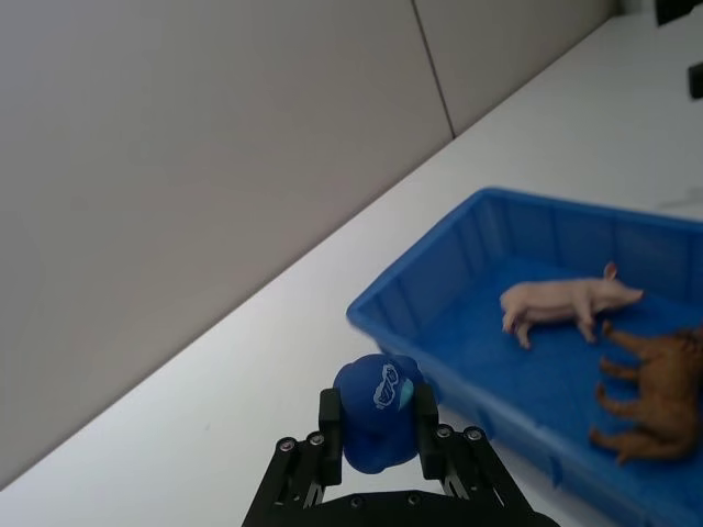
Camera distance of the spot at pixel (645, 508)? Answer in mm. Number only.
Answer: 170
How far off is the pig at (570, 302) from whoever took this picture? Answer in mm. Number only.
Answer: 304
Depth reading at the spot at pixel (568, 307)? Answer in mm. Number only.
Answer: 306
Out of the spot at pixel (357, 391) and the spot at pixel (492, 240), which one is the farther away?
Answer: spot at pixel (492, 240)
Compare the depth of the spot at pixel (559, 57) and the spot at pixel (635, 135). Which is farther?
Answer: spot at pixel (559, 57)
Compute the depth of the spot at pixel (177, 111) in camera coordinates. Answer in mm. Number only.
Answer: 438
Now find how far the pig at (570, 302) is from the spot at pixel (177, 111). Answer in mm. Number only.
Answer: 401
